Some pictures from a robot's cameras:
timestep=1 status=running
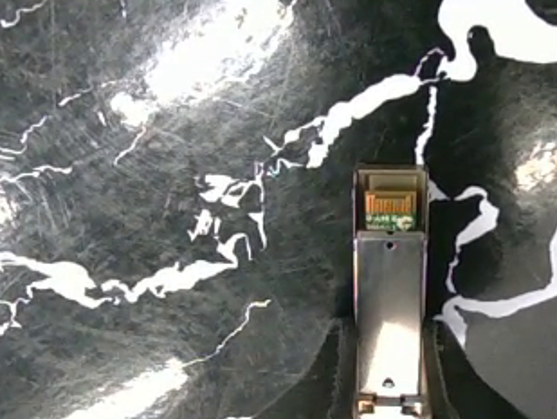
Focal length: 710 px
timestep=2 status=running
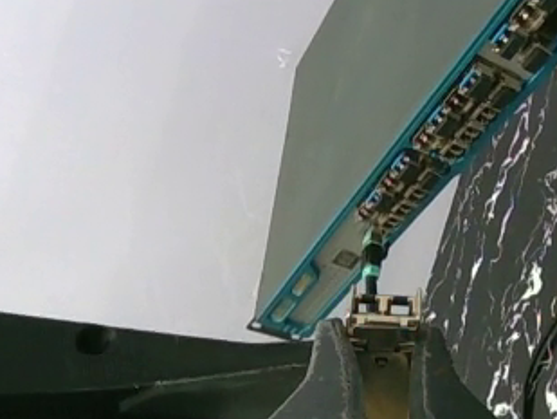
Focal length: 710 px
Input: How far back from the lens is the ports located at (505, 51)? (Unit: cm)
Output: I'd estimate 30.0 cm.
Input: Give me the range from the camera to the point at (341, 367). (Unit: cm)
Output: The depth is 11.4 cm.
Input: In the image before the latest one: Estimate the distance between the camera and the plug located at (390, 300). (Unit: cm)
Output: Around 13.6 cm.
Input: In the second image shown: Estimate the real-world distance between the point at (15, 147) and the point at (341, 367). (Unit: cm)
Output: Estimated: 82.6 cm.
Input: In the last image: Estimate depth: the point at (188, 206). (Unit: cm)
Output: I'd estimate 92.2 cm.
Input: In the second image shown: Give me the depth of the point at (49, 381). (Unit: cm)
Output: 17.3 cm or so.
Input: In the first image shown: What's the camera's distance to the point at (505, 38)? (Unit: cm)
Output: Estimated at 11.7 cm.
